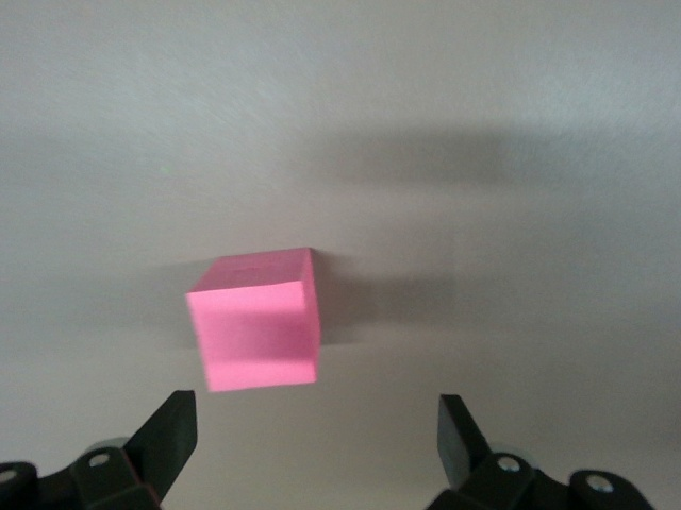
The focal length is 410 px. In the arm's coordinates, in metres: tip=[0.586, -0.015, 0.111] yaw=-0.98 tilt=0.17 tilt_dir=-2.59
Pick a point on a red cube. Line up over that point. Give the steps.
Red cube: at (255, 324)
Spot straight below the gripper: (329, 307)
Gap right in the picture ~ -0.037 m
Gap up in the picture ~ 0.014 m, ignoring height (the point only appears below the landing spot because of the viewpoint)
Picture right, in the arm's axes = (cos(yaw), sin(yaw)) = (cos(-0.98), sin(-0.98)) = (0.557, -0.830)
Picture up, in the arm's axes = (-sin(yaw), cos(yaw)) = (0.830, 0.557)
Move = gap right * picture right + gap up * picture up = -0.037 * (0.557, -0.830) + 0.014 * (0.830, 0.557) = (-0.009, 0.039) m
Goal = tip + move = (0.586, -0.015) + (-0.009, 0.039) = (0.577, 0.024) m
Length of the move = sqrt((-0.009)**2 + 0.039**2) = 0.040 m
Lined up before moving (within 0.02 m)? 0.040 >= 0.02, so no
